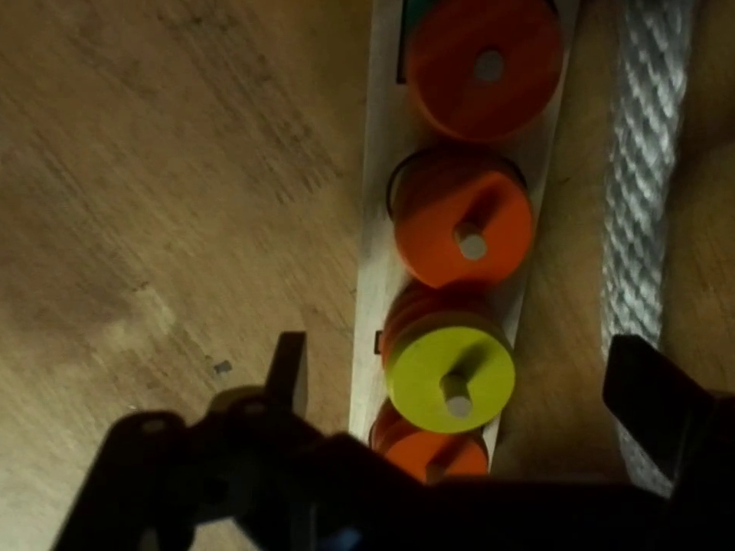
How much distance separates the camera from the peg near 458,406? about 148 mm
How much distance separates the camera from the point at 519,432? about 217 mm
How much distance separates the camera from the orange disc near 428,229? about 147 mm
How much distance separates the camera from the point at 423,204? about 145 mm
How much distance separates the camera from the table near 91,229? about 177 mm
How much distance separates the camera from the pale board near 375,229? about 173 mm
